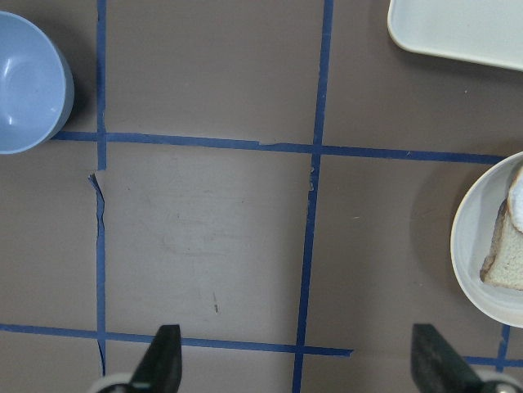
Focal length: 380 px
**The distance from the gripper fingertips to the bread located at (502,269) is what?**
35.7 centimeters

